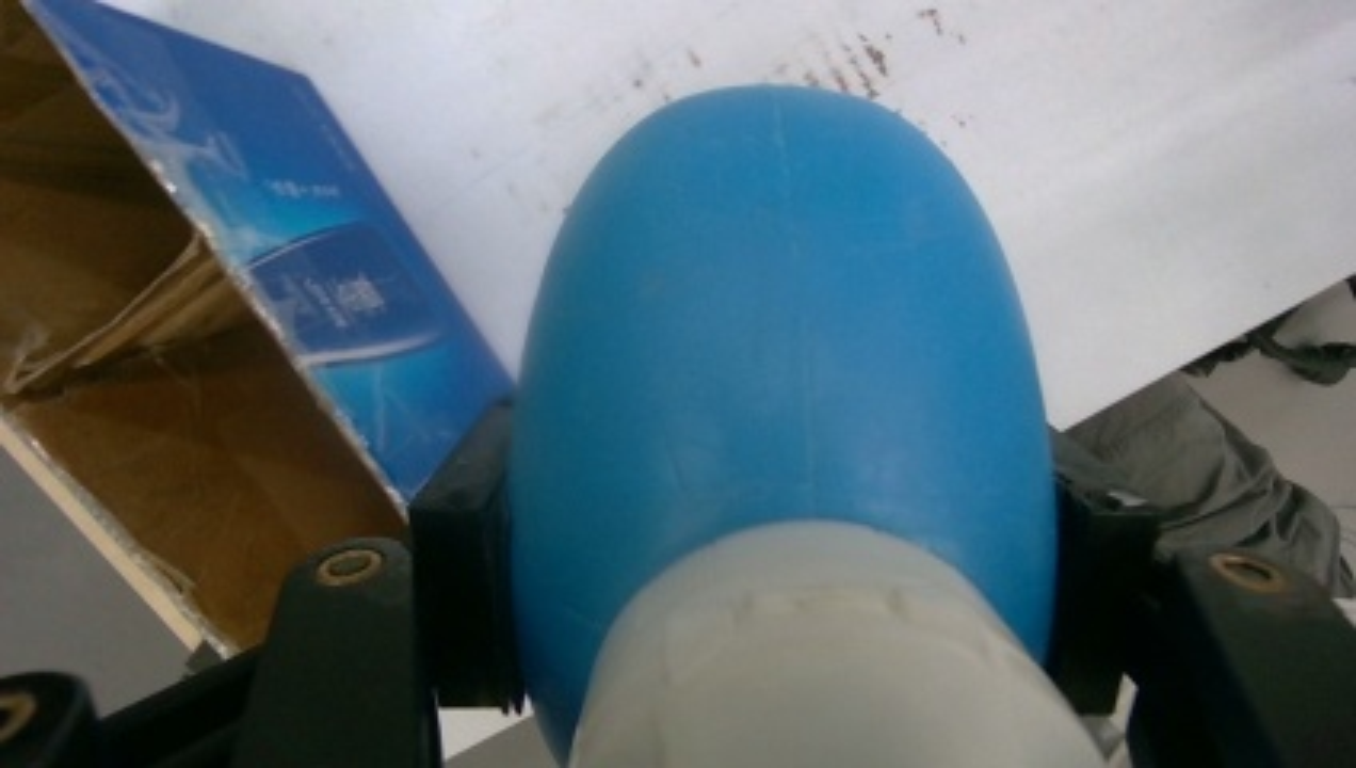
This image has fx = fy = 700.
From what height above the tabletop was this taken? 15.4 in.
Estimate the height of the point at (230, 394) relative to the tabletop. 3.0 in.
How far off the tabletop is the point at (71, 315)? 4.8 in.
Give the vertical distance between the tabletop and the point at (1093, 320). 0.0 in.
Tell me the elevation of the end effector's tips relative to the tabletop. 11.1 in.
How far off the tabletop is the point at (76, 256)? 3.8 in.
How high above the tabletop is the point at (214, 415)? 3.7 in.
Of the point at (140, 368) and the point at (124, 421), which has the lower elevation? The point at (140, 368).
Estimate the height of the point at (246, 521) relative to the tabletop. 4.6 in.
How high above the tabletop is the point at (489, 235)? 0.0 in.
